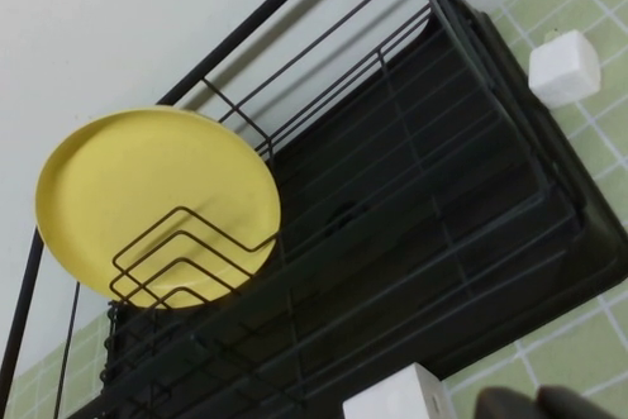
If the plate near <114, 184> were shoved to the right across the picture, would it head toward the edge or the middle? the middle
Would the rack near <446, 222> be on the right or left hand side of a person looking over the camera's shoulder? right
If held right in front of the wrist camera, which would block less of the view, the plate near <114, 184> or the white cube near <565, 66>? the white cube
